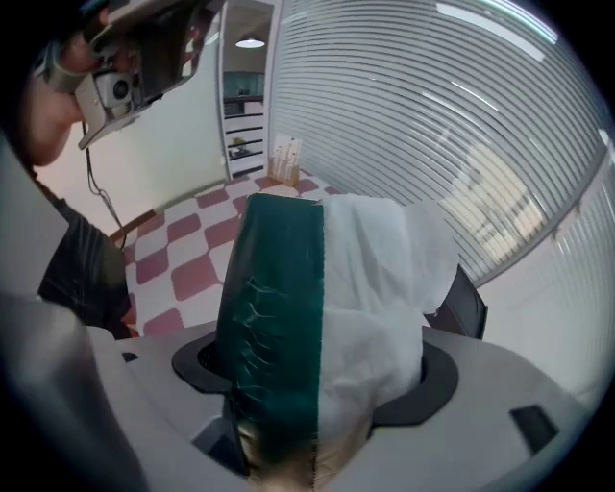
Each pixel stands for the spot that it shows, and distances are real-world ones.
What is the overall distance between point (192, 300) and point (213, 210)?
32.3 cm

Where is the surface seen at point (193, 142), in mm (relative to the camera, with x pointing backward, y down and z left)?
(-581, -579, 642)

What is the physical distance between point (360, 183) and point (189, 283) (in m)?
0.626

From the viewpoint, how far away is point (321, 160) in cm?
56.7

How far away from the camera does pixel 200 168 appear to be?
27.78 inches

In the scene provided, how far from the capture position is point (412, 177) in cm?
38.1

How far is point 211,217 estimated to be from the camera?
0.436 meters

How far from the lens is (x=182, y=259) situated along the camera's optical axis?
0.326 metres

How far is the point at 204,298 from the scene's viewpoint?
0.901 feet

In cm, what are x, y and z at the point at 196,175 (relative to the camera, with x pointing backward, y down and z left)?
(-70.8, -43.4, 68.6)

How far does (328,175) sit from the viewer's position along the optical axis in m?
0.576

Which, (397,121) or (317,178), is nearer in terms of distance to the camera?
(397,121)

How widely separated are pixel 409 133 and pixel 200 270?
0.709m

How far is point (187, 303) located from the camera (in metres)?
0.262

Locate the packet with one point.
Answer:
(317, 289)

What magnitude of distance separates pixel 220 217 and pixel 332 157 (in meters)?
0.482
